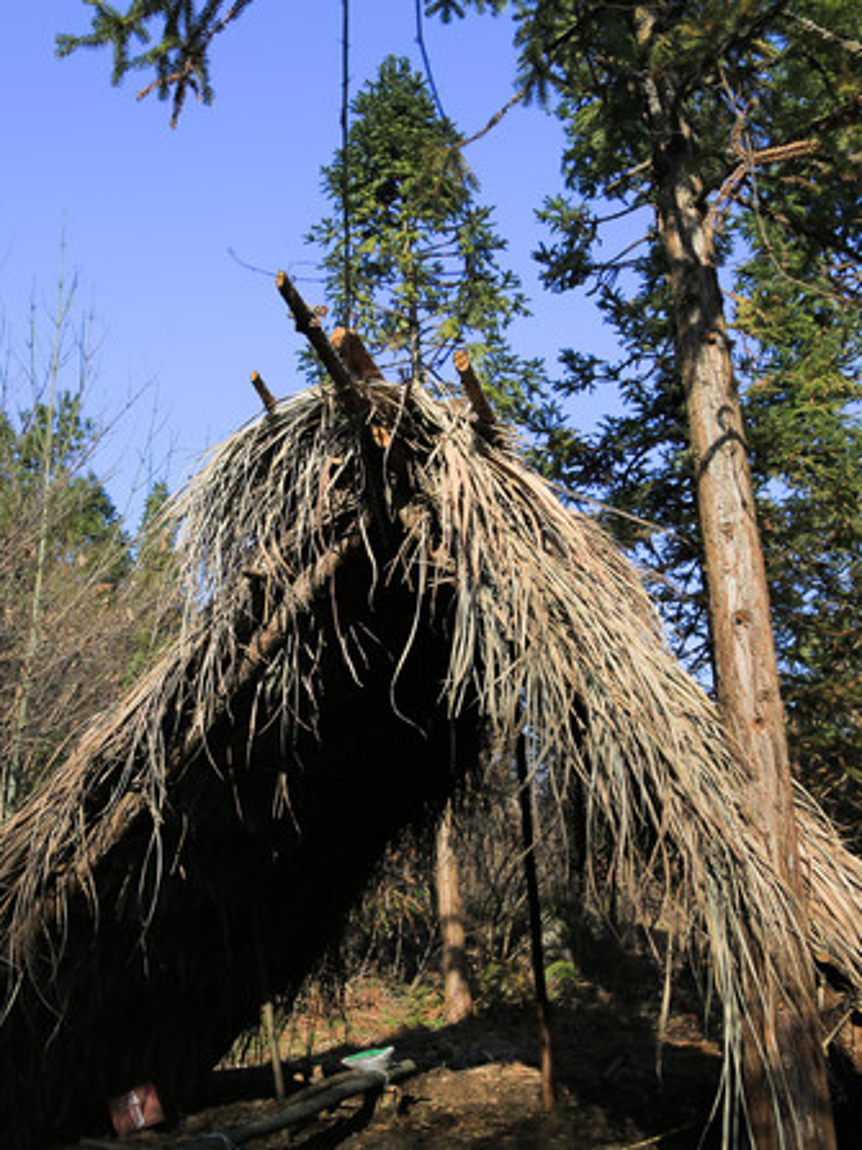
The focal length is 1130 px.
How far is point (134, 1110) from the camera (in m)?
5.18
